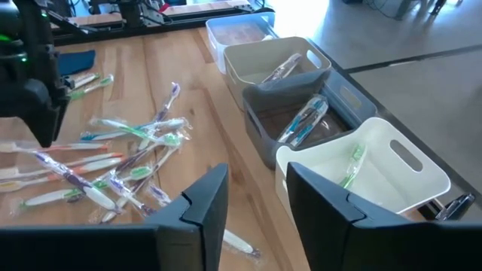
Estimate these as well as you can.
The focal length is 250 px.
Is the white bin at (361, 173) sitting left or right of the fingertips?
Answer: right
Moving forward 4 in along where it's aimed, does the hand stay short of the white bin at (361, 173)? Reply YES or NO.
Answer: YES
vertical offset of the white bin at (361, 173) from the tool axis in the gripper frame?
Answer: down by 5.8 in
